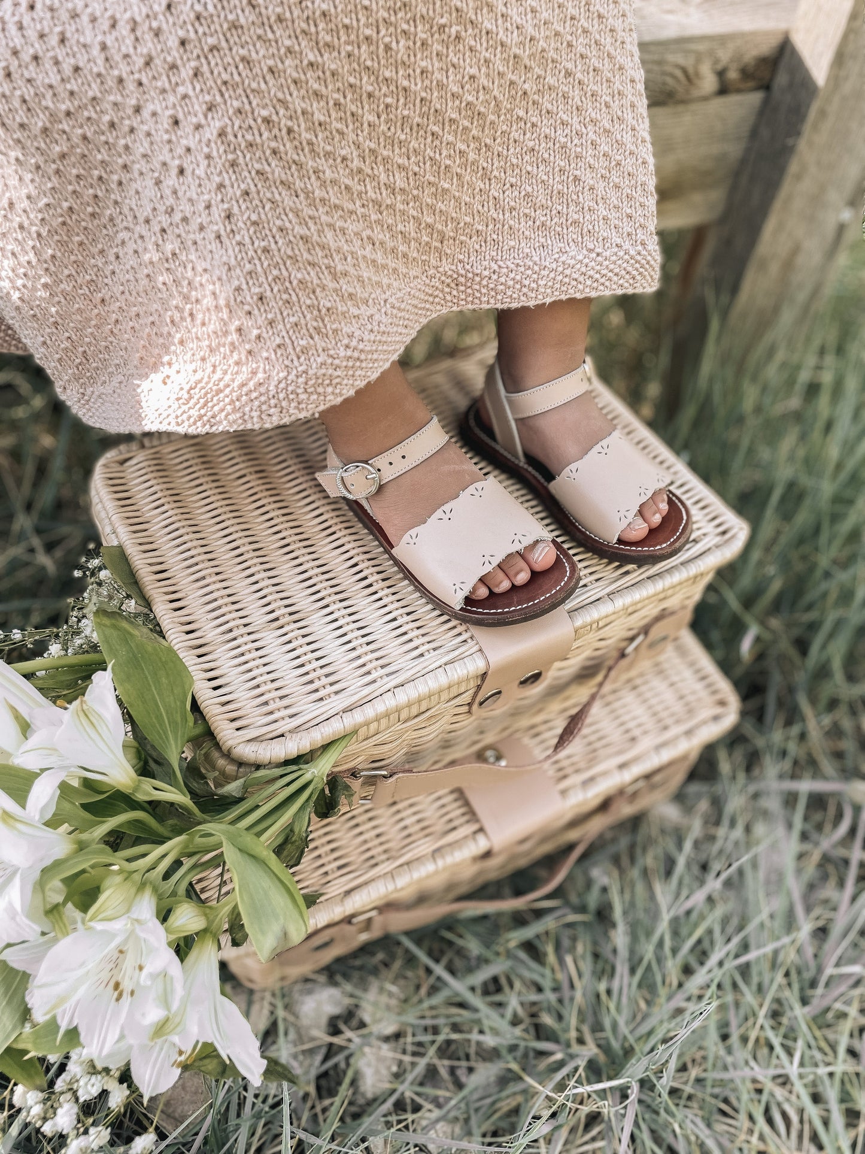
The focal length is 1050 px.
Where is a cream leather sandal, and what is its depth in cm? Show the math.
Position in the image: (455, 537)
Opposite edges: (329, 447), (555, 606)
Span in the image = √((555 - 329)² + (606 - 447)²) = 276 px
Actual span ≈ 15.8 cm
Depth = focal length · actual span / span in the image = 1050 · 15.8 / 276 = 60.1 cm
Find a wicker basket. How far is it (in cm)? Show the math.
Position in the image: (354, 609)
Opposite edges: (137, 577), (691, 605)
Span in the image = √((691 - 137)² + (605 - 577)²) = 555 px
Actual span ≈ 32.4 cm
Depth = focal length · actual span / span in the image = 1050 · 32.4 / 555 = 61.3 cm
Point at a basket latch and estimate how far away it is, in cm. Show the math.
Position in the image: (519, 658)
Opposite edges: (472, 705), (566, 612)
Span in the image = √((566 - 472)² + (705 - 612)²) = 132 px
Actual span ≈ 7.6 cm
Depth = focal length · actual span / span in the image = 1050 · 7.6 / 132 = 60.5 cm
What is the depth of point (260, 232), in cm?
51.1
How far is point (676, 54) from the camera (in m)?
0.757
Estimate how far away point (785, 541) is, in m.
0.858
